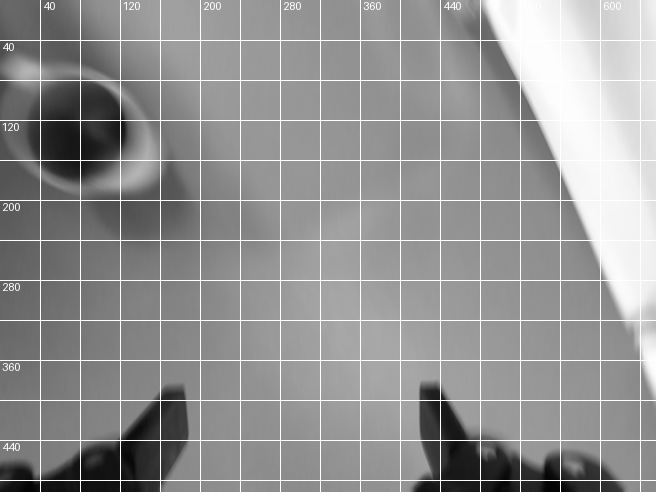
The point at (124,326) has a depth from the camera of 15.2 in.
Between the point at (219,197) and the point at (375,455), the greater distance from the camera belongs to the point at (375,455).
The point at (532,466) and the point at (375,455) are 15.6 in apart.
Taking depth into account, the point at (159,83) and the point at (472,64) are 12.9 in apart.
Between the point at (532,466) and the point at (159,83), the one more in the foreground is the point at (532,466).
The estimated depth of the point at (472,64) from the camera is 17.1 in.
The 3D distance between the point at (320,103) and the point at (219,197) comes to 5.5 in.
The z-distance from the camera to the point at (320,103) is 16.0 in.
